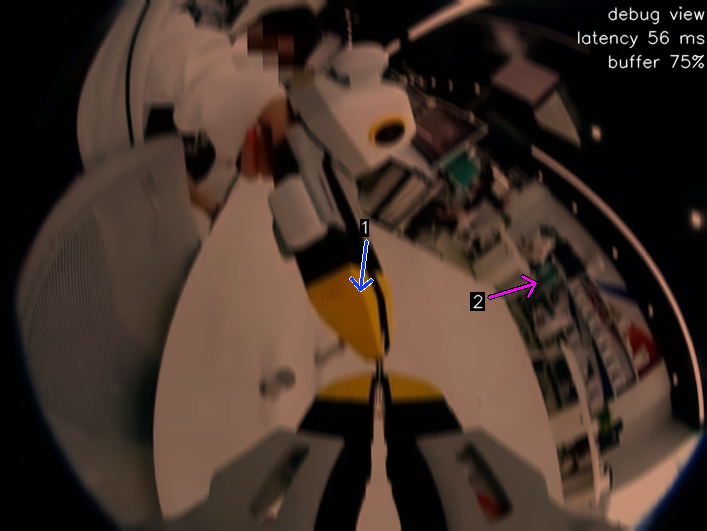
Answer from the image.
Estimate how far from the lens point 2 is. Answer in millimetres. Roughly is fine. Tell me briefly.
Looks like 3154 millimetres.
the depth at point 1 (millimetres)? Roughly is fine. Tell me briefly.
The camera is 106 millimetres from point 1.
